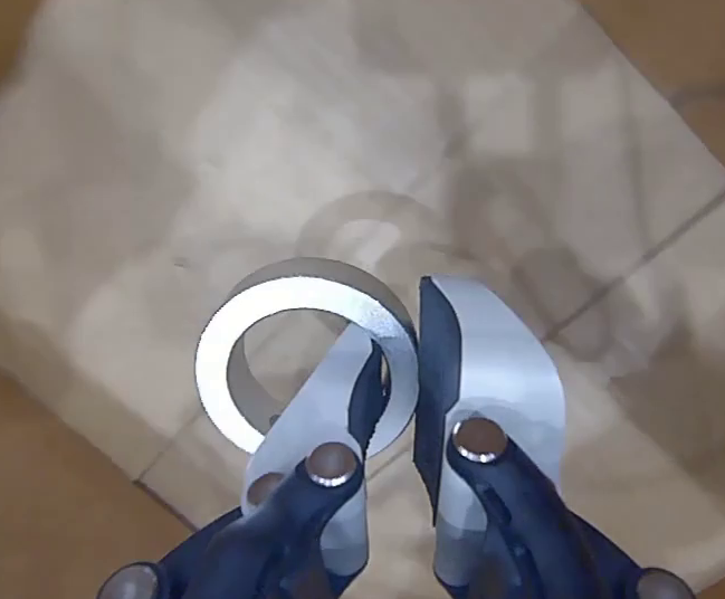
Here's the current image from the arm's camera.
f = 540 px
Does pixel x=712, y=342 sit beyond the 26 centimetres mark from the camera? No.
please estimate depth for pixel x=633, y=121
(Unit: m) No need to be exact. Around 0.14 metres.
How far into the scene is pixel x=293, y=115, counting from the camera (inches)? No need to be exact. Around 6 inches.
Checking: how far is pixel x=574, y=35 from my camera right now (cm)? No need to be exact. Around 14 centimetres.
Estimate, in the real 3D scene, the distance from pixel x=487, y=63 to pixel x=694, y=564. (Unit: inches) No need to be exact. Around 7 inches.
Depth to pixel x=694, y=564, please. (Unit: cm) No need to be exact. Around 18 centimetres.
